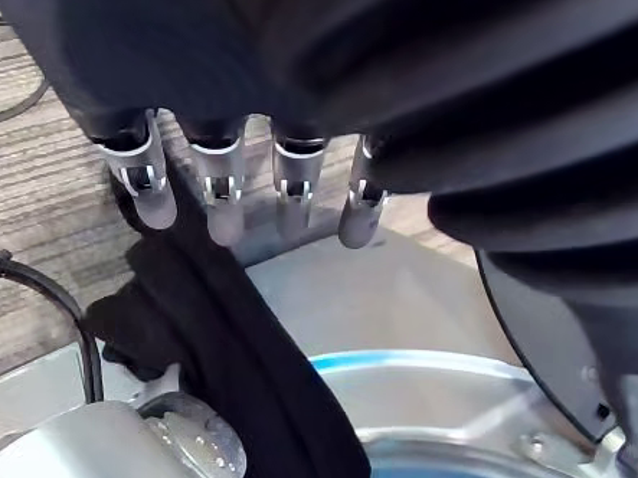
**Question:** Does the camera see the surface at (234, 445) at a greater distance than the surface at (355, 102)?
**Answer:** Yep.

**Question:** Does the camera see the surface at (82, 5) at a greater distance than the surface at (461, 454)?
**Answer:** Nope.

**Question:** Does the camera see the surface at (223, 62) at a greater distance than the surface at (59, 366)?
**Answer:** Nope.

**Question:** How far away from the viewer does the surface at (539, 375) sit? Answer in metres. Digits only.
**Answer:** 0.269

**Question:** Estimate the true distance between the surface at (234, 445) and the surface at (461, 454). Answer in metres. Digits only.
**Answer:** 0.150

